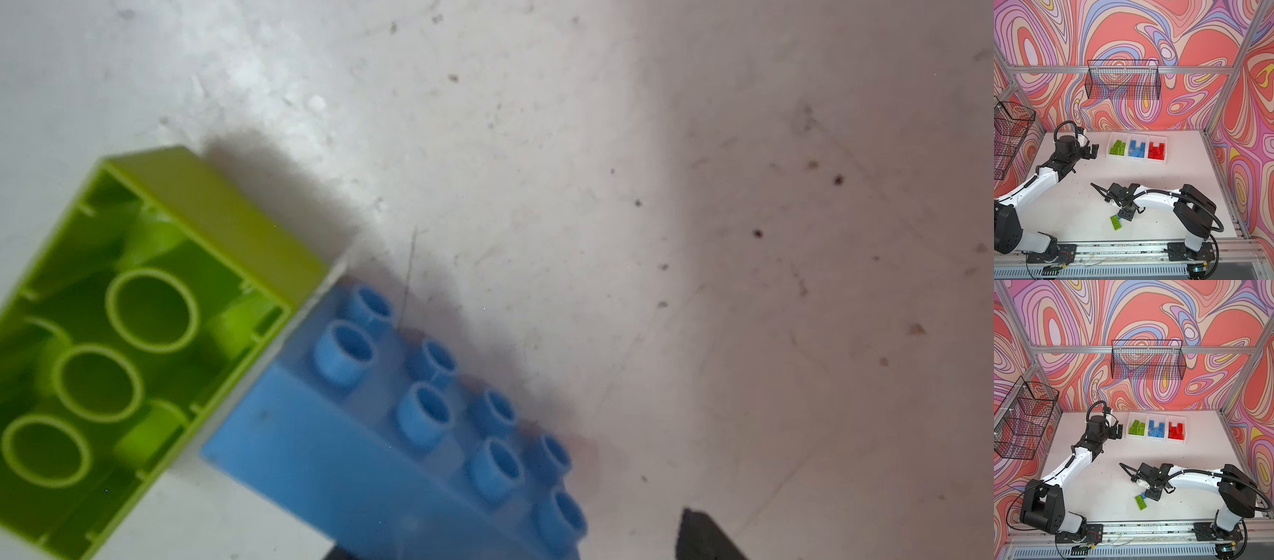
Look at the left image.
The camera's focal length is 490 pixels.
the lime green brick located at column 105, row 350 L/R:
left
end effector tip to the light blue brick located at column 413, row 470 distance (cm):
3.2
